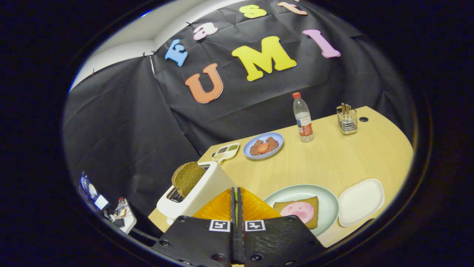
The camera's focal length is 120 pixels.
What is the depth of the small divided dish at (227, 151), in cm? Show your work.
Physical size ≈ 16.9 cm
Edges: (212, 157), (239, 148)
Size in pixels = √((239 − 212)² + (157 − 148)²) = 28 px
Depth = focal length × physical size ÷ size in pixels = 120 × 16.9 ÷ 28 = 72.4 cm
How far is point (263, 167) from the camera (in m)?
0.45
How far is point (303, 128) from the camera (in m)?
0.45
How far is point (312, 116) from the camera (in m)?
0.72
